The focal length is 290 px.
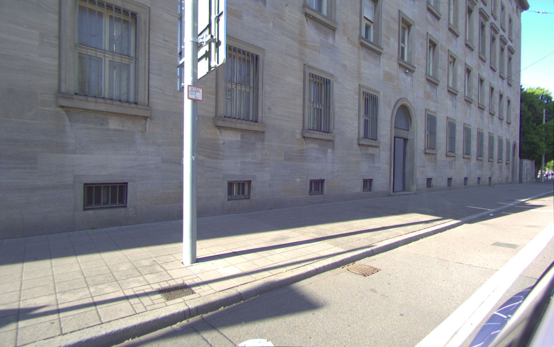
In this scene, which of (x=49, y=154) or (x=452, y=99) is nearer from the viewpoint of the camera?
(x=49, y=154)

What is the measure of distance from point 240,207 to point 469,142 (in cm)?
2005

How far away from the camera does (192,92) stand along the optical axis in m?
4.16

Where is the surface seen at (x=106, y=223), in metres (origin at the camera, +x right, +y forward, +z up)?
(-3.48, 5.99, -1.06)

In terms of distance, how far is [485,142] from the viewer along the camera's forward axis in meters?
23.4

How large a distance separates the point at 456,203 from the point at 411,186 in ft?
12.5

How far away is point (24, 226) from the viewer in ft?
16.9

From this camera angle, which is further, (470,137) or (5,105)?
(470,137)

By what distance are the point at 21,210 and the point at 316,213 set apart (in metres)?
6.61

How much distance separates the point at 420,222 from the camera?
7.71 metres

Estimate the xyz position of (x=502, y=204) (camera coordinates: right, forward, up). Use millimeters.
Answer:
(9922, 12422, -1423)

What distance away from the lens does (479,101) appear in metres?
22.6

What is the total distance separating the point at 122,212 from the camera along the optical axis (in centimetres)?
619

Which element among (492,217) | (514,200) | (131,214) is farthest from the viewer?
(514,200)

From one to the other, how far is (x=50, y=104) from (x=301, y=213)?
6.22 m

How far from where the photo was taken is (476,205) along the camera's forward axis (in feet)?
37.7

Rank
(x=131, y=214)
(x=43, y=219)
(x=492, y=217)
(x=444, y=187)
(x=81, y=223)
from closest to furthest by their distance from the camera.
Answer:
(x=43, y=219) < (x=81, y=223) < (x=131, y=214) < (x=492, y=217) < (x=444, y=187)

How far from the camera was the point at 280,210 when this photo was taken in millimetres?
8677

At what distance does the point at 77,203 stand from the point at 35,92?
2.10 metres

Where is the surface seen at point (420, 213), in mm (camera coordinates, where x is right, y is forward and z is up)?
(4671, 9068, -1323)

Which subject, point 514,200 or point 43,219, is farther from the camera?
point 514,200

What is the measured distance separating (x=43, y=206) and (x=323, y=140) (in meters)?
8.20

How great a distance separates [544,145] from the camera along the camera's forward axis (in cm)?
3940
